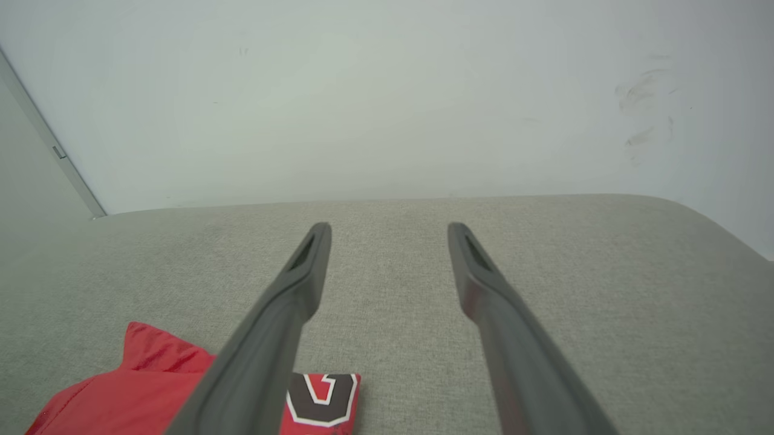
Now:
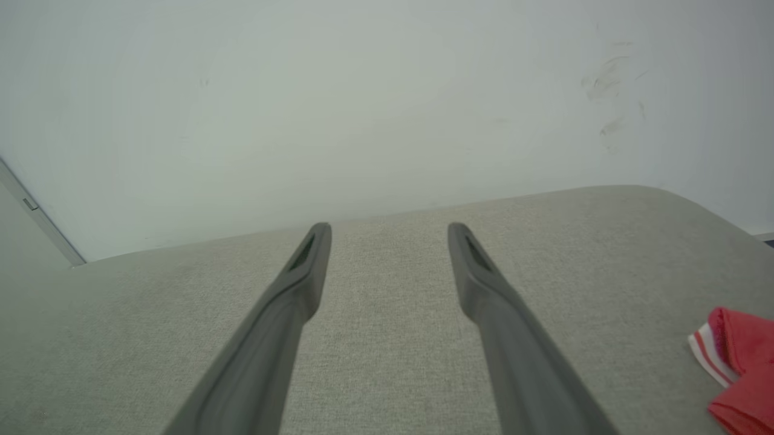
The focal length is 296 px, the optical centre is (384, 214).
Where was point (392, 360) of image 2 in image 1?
[417, 328]
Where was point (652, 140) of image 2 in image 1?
[677, 156]
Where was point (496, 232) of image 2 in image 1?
[518, 225]
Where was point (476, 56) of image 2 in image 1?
[515, 53]
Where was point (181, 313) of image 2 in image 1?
[214, 268]
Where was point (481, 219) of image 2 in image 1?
[503, 212]
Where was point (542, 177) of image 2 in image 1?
[562, 180]
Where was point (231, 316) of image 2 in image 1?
[263, 275]
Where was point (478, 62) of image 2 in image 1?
[516, 59]
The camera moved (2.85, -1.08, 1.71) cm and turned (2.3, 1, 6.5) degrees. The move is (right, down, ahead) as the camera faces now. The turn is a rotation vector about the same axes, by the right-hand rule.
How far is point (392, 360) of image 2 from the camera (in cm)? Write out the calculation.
Match in image 1: (417, 328)
Lens distortion: small
Without the rotation = (417, 328) rotated by (-2.3, -1, -6.5) degrees = (426, 337)
Disparity in x = 426 - 392 = 34 px
Pixels from centre = 426 - 384 = 42 px
Depth = (focal length * move right - pixels from centre * move ahead) / disparity = (296 * 2.85 - 42 * 1.71) / 34 = (843.6 - 71.82) / 34 = 771.78 / 34 = 22.7 cm
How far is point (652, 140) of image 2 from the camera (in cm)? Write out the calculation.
Match in image 1: (677, 156)
Lens distortion: too large to triangulate
Depth by eye ~ 53.8 cm
